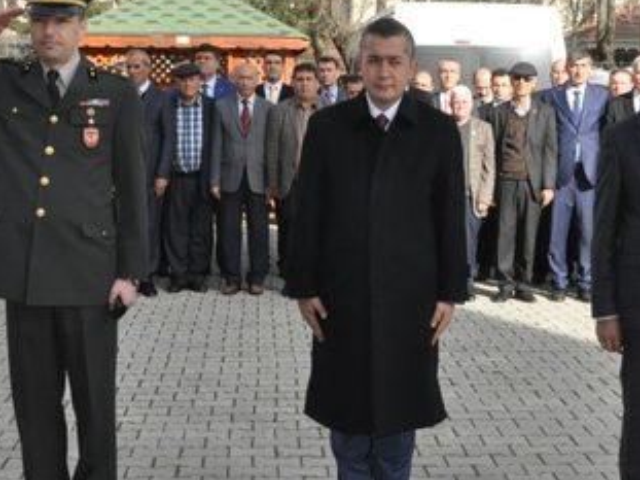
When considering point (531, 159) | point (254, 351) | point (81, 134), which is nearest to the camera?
point (81, 134)

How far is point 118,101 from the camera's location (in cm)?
498

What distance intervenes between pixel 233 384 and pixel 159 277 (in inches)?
193

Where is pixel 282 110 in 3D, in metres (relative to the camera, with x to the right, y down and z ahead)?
(-0.34, -1.19, 11.97)

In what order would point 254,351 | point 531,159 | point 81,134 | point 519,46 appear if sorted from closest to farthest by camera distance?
point 81,134 < point 254,351 < point 531,159 < point 519,46

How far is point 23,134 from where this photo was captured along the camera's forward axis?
4926 mm

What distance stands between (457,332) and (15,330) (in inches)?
219

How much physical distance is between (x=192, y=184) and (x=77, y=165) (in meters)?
7.31

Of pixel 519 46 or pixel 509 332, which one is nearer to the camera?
pixel 509 332

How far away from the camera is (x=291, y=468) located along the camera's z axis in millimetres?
6291

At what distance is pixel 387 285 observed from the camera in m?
5.00

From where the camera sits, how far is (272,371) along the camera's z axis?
858cm

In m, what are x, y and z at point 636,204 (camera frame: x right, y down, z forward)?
(1.27, -0.14, 5.22)

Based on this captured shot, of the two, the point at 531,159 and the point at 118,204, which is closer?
the point at 118,204

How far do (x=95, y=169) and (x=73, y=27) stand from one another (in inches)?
21.3

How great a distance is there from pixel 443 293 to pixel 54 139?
1600mm

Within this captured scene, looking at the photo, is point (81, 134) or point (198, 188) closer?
point (81, 134)

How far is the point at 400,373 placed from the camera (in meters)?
5.02

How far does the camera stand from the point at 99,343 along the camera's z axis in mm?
5047

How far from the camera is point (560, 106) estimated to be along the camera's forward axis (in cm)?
1186

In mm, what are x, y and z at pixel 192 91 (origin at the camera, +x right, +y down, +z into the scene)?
(-1161, -1350, 11924)

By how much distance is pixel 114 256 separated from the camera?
16.5 ft

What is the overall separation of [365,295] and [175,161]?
7189 millimetres
